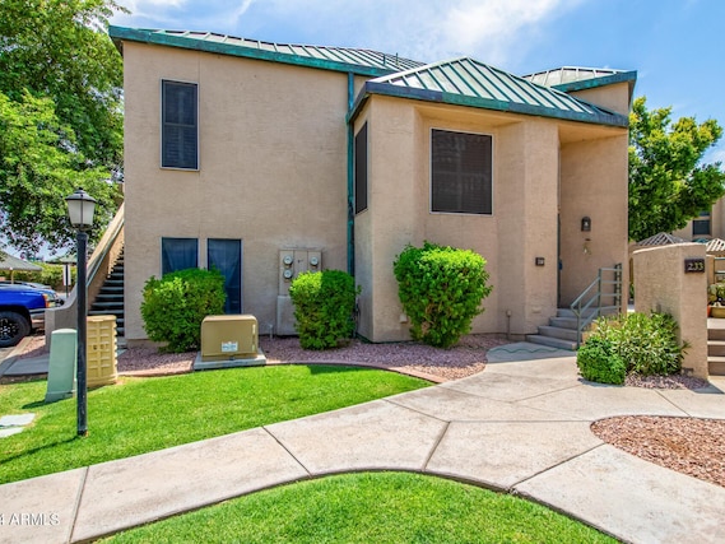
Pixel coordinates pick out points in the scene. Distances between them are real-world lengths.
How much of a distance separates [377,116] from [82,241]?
5862 mm

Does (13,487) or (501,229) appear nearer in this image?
(13,487)

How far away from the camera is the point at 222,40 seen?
971 cm

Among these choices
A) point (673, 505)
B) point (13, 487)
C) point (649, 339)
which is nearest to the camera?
point (673, 505)

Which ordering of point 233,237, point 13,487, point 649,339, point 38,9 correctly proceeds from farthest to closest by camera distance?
point 38,9 > point 233,237 > point 649,339 > point 13,487

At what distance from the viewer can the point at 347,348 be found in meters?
8.09

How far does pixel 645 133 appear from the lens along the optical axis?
54.1 feet

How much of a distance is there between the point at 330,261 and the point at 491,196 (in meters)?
4.19

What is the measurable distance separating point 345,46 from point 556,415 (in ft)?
40.0

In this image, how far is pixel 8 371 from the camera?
6978mm

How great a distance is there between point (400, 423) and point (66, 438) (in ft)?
11.0

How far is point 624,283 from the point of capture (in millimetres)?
9430

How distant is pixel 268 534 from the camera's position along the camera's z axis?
2435mm

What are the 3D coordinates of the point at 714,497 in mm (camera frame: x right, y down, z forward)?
(2447, 1567, 2656)

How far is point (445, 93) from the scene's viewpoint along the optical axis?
8.17m

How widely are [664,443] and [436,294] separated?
164 inches

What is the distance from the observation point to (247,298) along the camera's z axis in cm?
948

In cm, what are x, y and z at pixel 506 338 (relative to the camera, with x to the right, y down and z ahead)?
(336, 154, 909)

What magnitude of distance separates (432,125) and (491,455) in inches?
291

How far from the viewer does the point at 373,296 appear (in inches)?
324

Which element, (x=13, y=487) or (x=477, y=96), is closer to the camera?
(x=13, y=487)

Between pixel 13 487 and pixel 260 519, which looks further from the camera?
pixel 13 487

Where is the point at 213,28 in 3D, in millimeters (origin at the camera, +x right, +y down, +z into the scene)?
(-3782, -6205, 10247)
